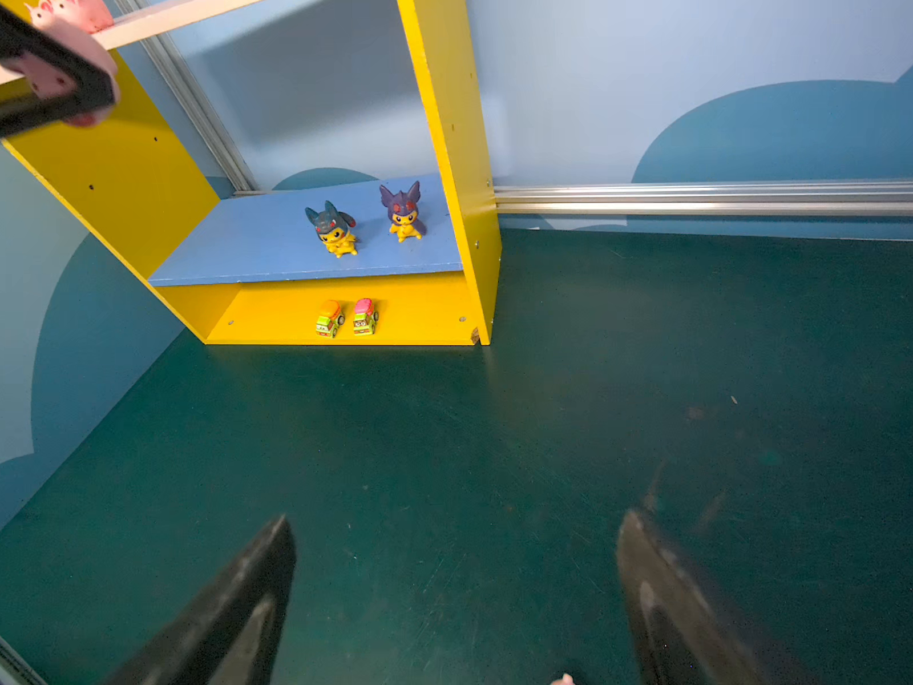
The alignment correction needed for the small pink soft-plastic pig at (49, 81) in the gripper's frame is 6.6 inches to the left and 3.9 inches up.
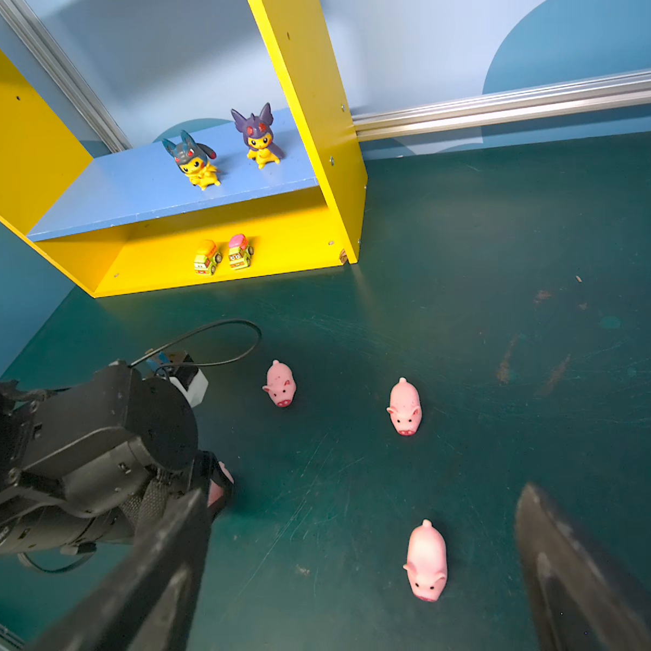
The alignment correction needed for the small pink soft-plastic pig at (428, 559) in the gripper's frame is 2.4 inches to the right and 8.3 inches down.
